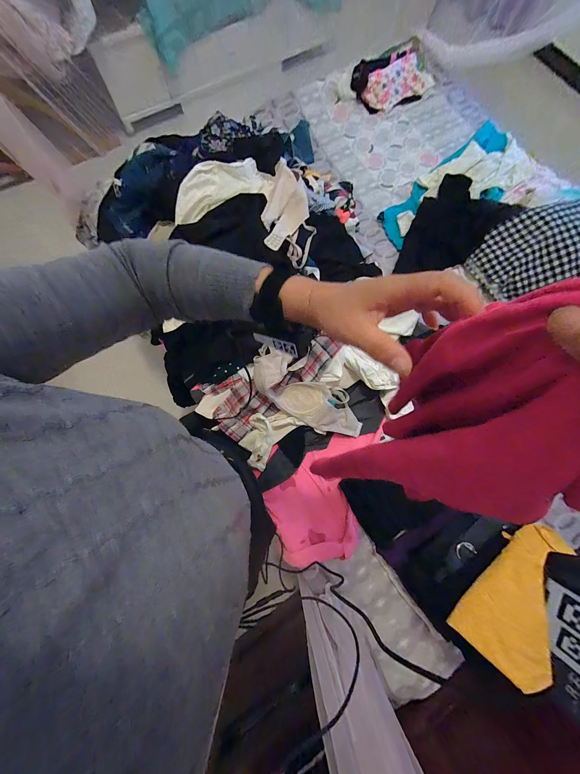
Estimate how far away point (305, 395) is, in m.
0.788
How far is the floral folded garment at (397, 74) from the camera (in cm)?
116.4
